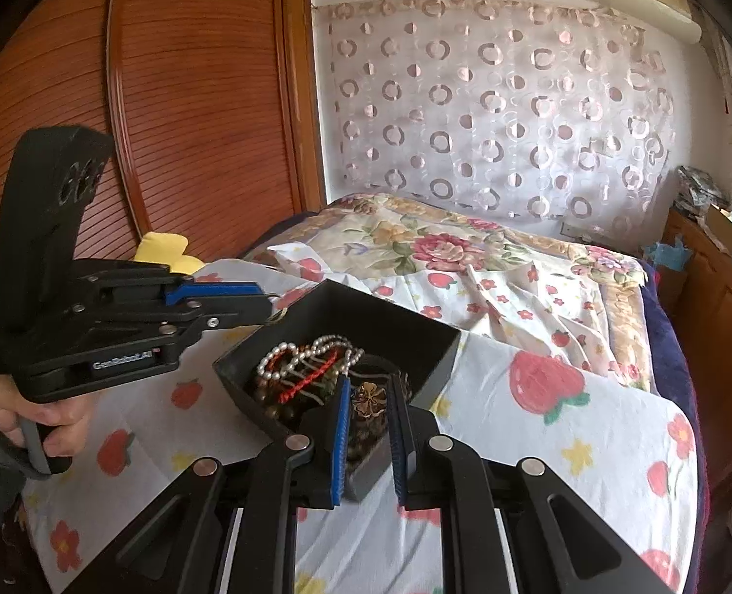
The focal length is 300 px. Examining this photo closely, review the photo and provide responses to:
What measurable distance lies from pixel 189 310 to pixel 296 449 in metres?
0.087

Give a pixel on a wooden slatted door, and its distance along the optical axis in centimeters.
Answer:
(174,104), 62.7 centimeters

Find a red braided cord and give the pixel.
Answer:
[311, 377]

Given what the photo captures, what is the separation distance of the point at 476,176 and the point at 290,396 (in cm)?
189.3

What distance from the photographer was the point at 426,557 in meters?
0.124

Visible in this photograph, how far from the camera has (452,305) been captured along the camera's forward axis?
0.748m

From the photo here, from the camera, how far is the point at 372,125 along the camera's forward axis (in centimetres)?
183.3

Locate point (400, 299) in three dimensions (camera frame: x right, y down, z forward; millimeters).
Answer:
(89, 7, 779)

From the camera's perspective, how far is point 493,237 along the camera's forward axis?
107.3 cm

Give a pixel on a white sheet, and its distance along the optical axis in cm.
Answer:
(540, 420), 19.3 cm

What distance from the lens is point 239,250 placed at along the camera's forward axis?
3.481 feet

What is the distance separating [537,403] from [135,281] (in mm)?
298

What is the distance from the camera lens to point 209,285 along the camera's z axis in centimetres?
15.4

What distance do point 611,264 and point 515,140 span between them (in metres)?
1.028

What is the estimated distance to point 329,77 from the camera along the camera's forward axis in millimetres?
1728

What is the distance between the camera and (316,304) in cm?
26.0

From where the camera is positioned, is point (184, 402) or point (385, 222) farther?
point (385, 222)

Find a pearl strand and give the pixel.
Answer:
(292, 355)

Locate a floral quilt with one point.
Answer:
[418, 240]

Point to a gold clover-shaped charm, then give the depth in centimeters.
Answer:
(368, 398), 19.4 centimeters

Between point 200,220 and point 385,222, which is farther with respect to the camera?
point 385,222

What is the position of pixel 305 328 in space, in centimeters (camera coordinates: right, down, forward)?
(-5.3, 2.7, 25.9)
